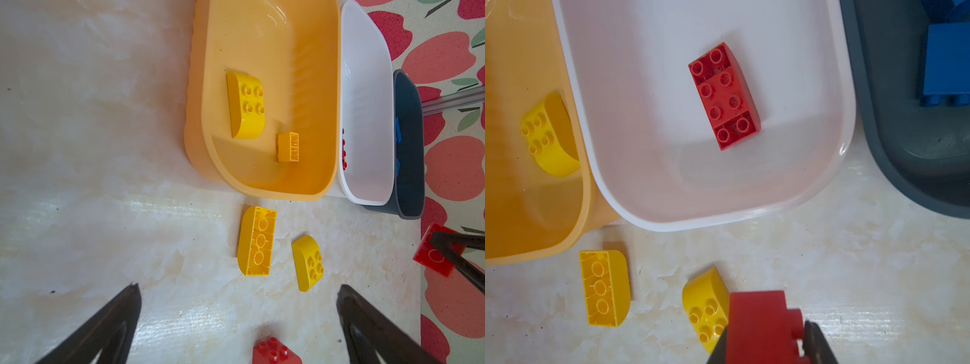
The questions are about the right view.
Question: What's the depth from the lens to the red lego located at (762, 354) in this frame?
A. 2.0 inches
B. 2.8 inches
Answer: B. 2.8 inches

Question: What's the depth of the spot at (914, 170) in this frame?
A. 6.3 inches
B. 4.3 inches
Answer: A. 6.3 inches

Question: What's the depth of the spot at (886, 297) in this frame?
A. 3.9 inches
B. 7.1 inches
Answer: B. 7.1 inches

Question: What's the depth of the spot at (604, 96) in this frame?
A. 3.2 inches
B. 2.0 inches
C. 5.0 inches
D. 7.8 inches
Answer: D. 7.8 inches

